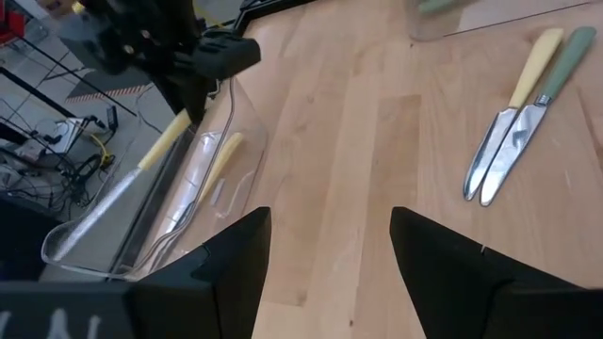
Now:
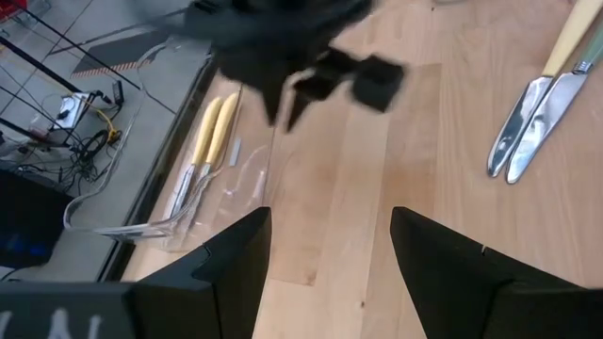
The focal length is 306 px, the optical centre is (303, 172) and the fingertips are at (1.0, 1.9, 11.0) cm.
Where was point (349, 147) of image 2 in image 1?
[336, 171]
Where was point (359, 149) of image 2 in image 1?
[346, 173]
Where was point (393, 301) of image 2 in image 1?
[379, 320]
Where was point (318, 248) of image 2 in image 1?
[309, 269]
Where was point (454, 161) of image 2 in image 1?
[433, 186]
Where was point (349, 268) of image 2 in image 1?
[337, 289]
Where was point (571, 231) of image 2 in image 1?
[538, 249]
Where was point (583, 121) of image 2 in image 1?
[545, 148]
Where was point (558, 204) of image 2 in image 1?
[526, 224]
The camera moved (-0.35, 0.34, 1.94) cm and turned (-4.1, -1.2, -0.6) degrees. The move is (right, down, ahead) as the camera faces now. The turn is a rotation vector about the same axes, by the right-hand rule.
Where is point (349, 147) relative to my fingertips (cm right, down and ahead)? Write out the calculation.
Match in image 1: (336, 171)
Lens distortion: small
Without the rotation = (336, 171) rotated by (4.1, 1.2, 0.6) degrees = (343, 149)
Parallax in x = 343 - 349 = -6 px, too small to triangulate
Estimated depth ≈ 32.9 cm
Right of the camera = (x - centre x) × depth / focal length = (349 - 303) × 32.9 / 306 = 4.9 cm
Down from the camera = (y - centre y) × depth / focal length = (147 - 172) × 32.9 / 306 = -2.7 cm
From the fingertips = (right, down, depth) - fingertips = (4.9, -2.7, 32.9) - (1.0, 1.9, 11.0) = (3.9, -4.6, 21.9) cm
If I closed now, would that point be between the fingertips? no
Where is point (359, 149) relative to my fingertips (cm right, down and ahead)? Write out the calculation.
Match in image 1: (346, 173)
Lens distortion: small
Without the rotation = (346, 173) rotated by (4.1, 1.2, 0.6) degrees = (353, 152)
Parallax in x = 353 - 359 = -6 px, too small to triangulate
Estimated depth ≈ 32.2 cm
Right of the camera = (x - centre x) × depth / focal length = (359 - 303) × 32.2 / 306 = 5.9 cm
Down from the camera = (y - centre y) × depth / focal length = (149 - 172) × 32.2 / 306 = -2.4 cm
From the fingertips = (right, down, depth) - fingertips = (5.9, -2.4, 32.2) - (1.0, 1.9, 11.0) = (4.9, -4.3, 21.2) cm
If I closed now, would that point be between the fingertips? no
